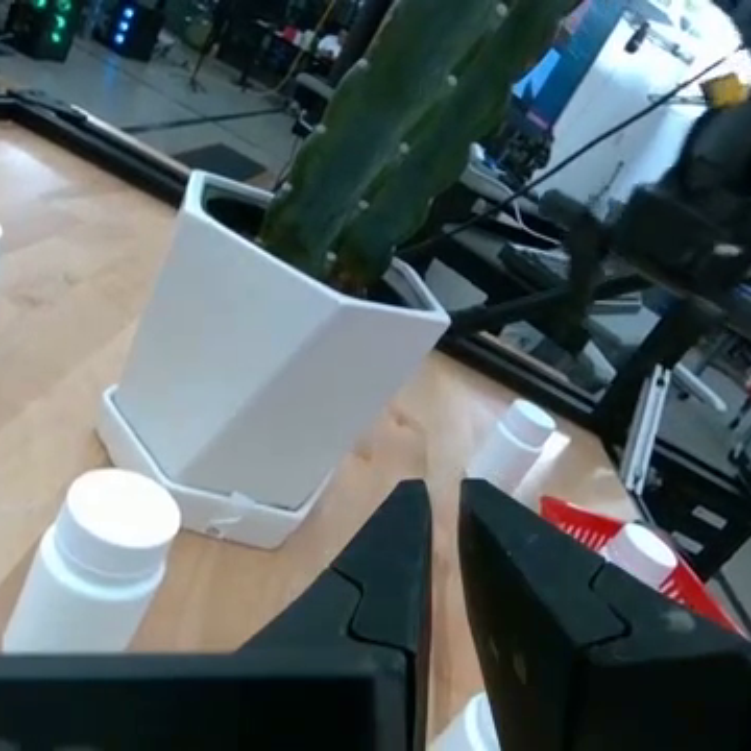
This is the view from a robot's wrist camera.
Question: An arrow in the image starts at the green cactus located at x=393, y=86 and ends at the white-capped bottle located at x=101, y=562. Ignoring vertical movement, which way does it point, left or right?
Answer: left

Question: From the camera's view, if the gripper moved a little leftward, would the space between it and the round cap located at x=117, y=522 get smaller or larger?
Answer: smaller

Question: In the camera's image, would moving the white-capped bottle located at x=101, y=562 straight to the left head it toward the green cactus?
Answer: no

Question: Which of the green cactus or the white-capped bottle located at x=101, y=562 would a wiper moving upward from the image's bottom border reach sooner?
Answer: the white-capped bottle

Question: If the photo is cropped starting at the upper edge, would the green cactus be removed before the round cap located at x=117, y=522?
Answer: yes

